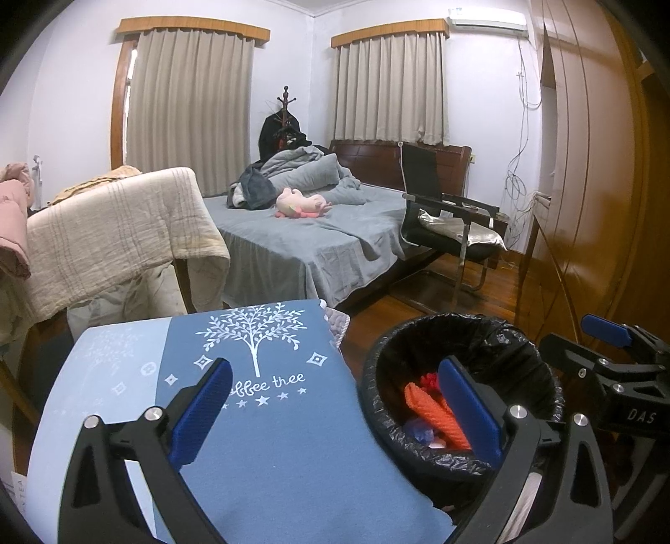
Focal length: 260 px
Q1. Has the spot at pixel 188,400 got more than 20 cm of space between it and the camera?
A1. Nope

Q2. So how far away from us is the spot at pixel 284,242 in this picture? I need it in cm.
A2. 101.8 cm

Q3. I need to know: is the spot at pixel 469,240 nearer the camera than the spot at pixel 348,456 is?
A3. Nope

